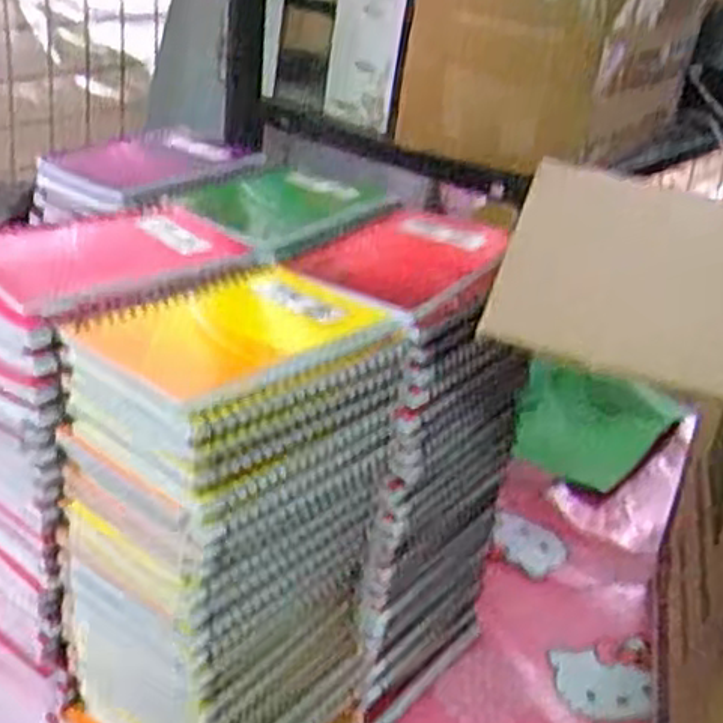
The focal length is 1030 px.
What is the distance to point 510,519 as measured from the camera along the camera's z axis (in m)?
0.835

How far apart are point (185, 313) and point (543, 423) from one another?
0.617 m

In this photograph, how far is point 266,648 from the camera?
492 mm

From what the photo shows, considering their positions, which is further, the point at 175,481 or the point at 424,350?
the point at 424,350

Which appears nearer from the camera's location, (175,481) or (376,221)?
(175,481)

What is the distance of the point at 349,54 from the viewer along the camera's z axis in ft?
4.130

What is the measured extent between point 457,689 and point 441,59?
0.745 m

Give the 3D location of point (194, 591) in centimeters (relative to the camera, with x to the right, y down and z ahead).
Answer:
(-7.0, 9.7, 43.2)

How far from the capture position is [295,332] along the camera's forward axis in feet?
1.528

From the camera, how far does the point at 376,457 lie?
507mm

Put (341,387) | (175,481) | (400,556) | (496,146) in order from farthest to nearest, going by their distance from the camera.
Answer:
1. (496,146)
2. (400,556)
3. (341,387)
4. (175,481)

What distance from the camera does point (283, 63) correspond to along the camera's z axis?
133.6 centimetres

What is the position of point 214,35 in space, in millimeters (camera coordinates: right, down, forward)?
(-198, -438, 1374)

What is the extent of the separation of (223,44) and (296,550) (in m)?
1.051

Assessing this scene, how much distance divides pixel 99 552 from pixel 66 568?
0.029 metres

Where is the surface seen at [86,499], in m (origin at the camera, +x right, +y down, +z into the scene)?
(-0.124, 0.062, 0.460)

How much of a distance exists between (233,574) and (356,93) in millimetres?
921

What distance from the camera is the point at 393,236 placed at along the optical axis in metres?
0.587

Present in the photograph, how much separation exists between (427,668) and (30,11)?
3.258 ft

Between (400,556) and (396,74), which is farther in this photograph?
(396,74)

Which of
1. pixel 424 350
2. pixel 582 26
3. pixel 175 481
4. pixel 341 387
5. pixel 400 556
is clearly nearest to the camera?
pixel 175 481

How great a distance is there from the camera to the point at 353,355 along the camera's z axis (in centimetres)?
45.6

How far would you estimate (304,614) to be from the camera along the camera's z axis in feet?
1.671
